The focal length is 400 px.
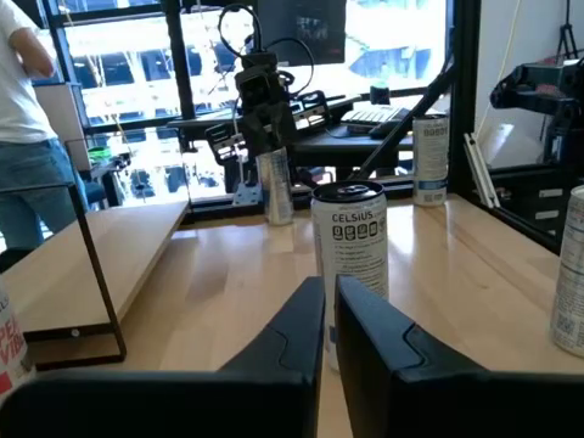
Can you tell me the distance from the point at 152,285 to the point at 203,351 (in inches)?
6.82

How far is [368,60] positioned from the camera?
10.935 feet

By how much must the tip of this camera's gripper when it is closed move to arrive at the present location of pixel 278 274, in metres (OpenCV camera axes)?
(-0.027, 0.052, 0.404)

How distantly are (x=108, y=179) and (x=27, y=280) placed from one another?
1.88 meters

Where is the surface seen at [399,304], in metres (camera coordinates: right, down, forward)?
(0.115, 0.092, 0.424)

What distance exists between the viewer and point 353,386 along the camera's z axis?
8.1 centimetres

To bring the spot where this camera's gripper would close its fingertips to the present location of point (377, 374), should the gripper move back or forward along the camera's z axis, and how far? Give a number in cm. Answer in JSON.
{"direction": "back", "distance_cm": 4.5}

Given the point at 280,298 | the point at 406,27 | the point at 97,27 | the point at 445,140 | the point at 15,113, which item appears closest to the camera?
the point at 280,298

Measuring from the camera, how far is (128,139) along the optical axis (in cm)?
311.9

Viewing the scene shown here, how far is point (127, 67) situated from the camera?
3.02 metres

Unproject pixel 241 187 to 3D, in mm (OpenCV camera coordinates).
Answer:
(-108, -66, 843)

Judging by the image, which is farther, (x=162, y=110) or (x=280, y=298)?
(x=162, y=110)

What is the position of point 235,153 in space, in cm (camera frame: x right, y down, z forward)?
(-8.6, -9.8, 59.5)

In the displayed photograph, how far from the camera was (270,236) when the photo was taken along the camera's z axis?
641 millimetres

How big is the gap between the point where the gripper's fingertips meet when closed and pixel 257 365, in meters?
0.05

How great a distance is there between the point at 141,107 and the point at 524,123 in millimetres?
3044

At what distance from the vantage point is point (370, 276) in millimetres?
283

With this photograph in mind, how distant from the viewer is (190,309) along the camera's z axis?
0.45m

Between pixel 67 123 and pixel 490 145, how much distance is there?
9.710ft

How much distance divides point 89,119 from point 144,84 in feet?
1.72

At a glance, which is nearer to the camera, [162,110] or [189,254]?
[189,254]

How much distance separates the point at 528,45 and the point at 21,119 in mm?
3299

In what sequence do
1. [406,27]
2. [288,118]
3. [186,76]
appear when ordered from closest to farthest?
[288,118], [186,76], [406,27]

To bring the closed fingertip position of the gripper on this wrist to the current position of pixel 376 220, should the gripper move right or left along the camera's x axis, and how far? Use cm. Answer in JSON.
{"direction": "right", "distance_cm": 5.0}

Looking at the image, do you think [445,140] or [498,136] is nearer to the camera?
[445,140]

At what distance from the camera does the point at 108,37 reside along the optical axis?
2942mm

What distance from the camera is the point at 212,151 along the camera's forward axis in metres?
0.58
